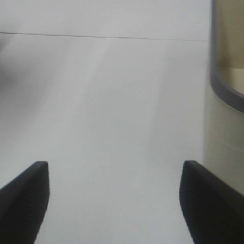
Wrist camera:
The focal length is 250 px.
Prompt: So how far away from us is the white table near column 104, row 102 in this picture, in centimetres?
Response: The camera is 53.5 centimetres from the white table near column 104, row 102.

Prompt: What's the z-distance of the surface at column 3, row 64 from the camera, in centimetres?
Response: 64.0 centimetres from the camera.

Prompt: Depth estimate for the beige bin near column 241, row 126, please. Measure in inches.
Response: Maybe 10.2 inches.

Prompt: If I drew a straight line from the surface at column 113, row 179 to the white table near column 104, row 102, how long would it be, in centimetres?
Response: Approximately 18.0 centimetres.

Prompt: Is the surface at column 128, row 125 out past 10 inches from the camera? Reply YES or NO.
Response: YES

